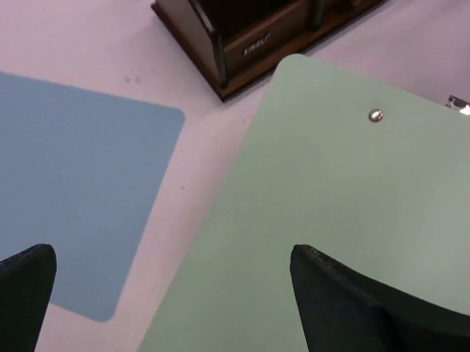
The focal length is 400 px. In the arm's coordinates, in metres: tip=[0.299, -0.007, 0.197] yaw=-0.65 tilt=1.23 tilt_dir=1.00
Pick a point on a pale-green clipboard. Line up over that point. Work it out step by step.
Pale-green clipboard: pixel (401, 195)
Where the gripper would land: (220, 296)
Error right in the image ≈ 0.119 m
Error up in the image ≈ 0.057 m
Image right, in the arm's axes = (cos(yaw), sin(yaw)) = (cos(-0.65), sin(-0.65)) = (0.796, -0.605)
Image up, in the arm's axes = (-sin(yaw), cos(yaw)) = (0.605, 0.796)
Move = error right · image right + error up · image up = 0.119 · (0.796, -0.605) + 0.057 · (0.605, 0.796) = (0.129, -0.027) m
New position = tip + move = (0.299, -0.007) + (0.129, -0.027) = (0.428, -0.034) m
Distance to move = √(0.129² + (-0.027)²) = 0.132 m
Lined up before moving (within 0.02 m)? 0.132 ≥ 0.02, so no
